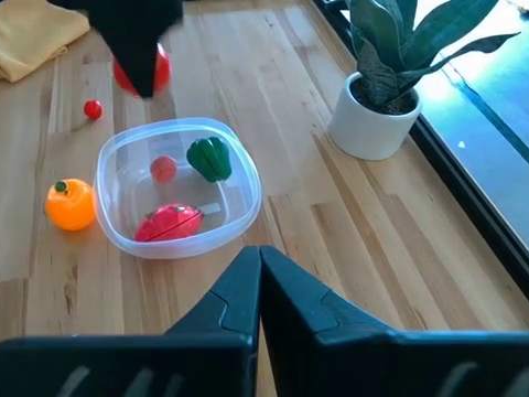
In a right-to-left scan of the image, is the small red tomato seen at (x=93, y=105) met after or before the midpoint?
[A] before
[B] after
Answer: [B]
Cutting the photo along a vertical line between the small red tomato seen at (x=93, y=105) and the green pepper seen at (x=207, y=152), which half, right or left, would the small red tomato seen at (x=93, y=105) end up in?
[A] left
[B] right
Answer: [A]
